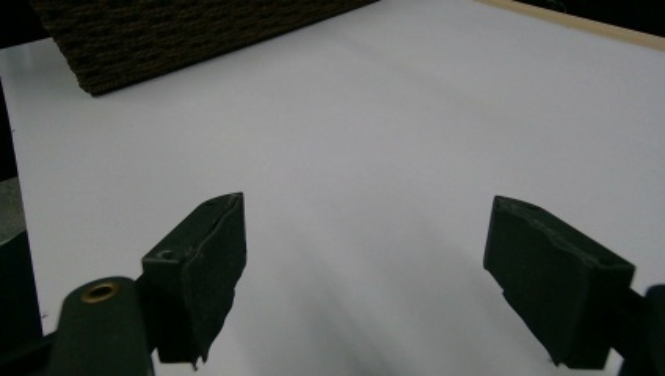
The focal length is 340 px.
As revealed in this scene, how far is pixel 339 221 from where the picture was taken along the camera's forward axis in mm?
200

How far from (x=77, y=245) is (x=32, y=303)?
35 mm

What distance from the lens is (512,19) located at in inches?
15.26

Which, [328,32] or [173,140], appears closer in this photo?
[173,140]

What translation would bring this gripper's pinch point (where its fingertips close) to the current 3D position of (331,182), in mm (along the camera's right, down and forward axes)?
(-9, -10, 110)

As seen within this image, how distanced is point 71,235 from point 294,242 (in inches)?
5.37

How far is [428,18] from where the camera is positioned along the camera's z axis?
1.323 feet

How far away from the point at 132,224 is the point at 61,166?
0.315ft

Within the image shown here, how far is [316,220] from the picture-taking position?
0.661 feet

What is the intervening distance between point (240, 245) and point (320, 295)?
8.9 cm

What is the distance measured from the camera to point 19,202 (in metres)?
0.234

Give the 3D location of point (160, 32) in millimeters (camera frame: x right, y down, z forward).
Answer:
(-157, -143, 311)

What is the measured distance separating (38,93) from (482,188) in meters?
0.403

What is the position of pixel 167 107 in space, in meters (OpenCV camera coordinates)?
(-0.144, -0.070, 0.297)

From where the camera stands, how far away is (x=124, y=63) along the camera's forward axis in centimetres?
30.8

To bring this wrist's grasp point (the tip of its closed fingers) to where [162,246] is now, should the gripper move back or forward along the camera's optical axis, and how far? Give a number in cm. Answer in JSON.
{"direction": "back", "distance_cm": 4.3}

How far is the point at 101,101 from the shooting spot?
1.017 feet

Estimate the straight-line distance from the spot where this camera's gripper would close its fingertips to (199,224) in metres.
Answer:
0.052

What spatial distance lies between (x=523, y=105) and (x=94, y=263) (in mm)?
315

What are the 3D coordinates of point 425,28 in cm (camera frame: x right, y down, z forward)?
(10.5, -17.8, 38.1)

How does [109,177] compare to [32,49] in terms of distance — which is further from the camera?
[32,49]

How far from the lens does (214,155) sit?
24.8 cm

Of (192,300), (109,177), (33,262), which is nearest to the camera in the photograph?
(192,300)

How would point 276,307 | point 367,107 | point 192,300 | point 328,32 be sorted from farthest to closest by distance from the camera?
point 328,32 → point 367,107 → point 276,307 → point 192,300

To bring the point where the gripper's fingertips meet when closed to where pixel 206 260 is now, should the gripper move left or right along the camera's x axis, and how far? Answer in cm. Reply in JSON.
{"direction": "left", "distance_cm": 3.5}

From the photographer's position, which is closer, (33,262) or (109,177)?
(33,262)

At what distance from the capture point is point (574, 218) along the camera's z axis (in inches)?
7.54
